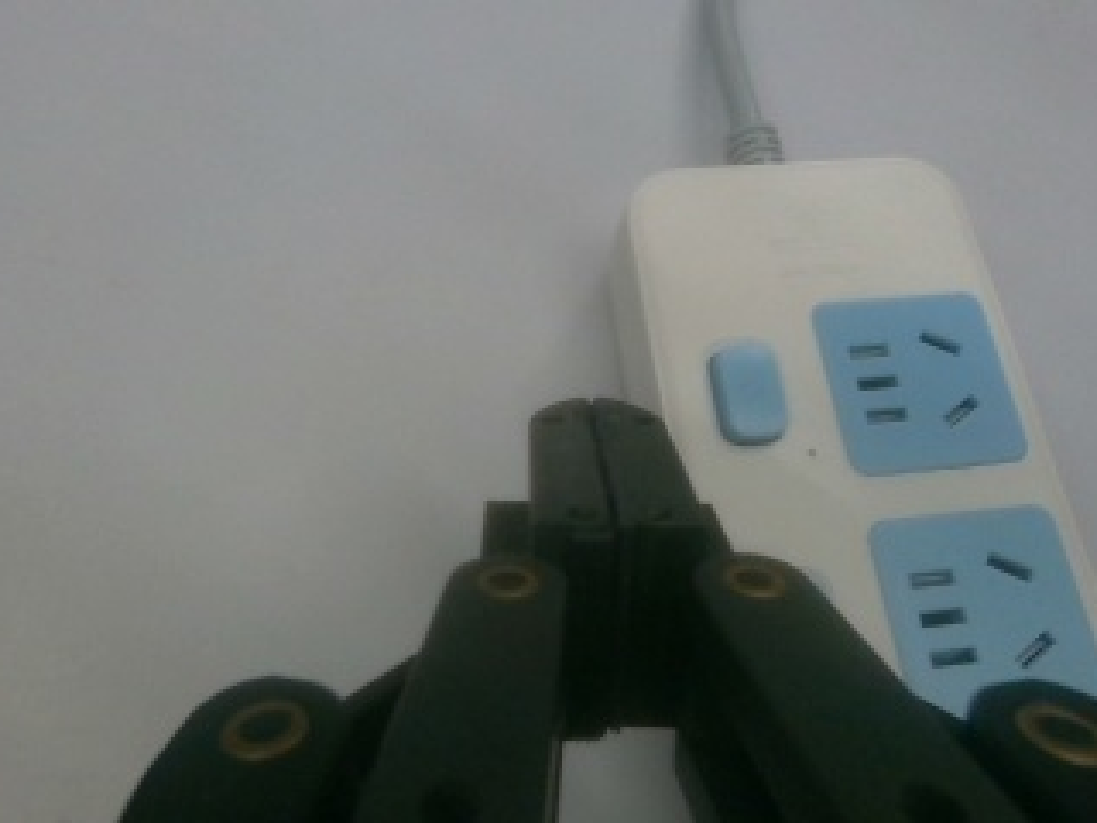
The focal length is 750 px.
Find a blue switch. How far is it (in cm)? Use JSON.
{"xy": [745, 392], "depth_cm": 13.5}
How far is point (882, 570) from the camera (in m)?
0.126
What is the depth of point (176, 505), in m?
0.152
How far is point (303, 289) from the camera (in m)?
0.170
